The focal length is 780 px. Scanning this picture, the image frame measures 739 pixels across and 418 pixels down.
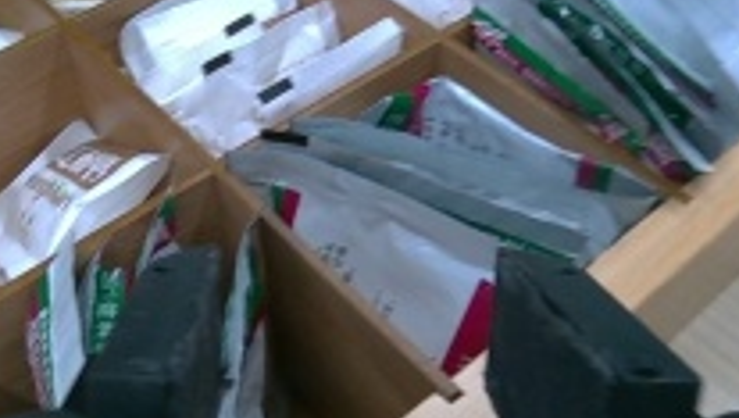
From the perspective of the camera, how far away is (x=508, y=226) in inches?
6.43

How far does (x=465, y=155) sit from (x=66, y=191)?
0.317 feet

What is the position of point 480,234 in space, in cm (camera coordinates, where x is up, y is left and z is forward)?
(-0.5, -2.2, 15.8)

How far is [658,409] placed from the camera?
0.072 m

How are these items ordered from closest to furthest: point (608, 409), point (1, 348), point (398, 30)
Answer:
point (608, 409) → point (1, 348) → point (398, 30)

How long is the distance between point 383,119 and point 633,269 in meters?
0.065

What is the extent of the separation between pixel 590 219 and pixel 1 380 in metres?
0.127

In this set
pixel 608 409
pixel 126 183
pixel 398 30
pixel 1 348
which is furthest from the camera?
pixel 398 30

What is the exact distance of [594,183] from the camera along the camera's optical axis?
0.175 meters

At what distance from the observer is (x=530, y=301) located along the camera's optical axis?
0.296 ft

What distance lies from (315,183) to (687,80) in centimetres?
8.6

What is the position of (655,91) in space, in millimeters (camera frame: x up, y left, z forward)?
(25, -61, 178)

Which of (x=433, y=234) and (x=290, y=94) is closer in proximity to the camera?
(x=433, y=234)

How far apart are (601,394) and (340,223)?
0.103 meters

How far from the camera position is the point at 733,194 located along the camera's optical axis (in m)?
0.171

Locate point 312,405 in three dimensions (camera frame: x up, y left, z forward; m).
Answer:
(-0.048, 0.014, 0.188)

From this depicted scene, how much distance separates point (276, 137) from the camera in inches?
6.49

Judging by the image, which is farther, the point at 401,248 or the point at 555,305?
the point at 401,248

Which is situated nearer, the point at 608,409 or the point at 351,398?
the point at 608,409

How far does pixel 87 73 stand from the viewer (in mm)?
202

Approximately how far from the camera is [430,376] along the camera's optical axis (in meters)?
0.137

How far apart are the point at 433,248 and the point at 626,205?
0.040m

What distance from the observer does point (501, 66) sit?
200mm
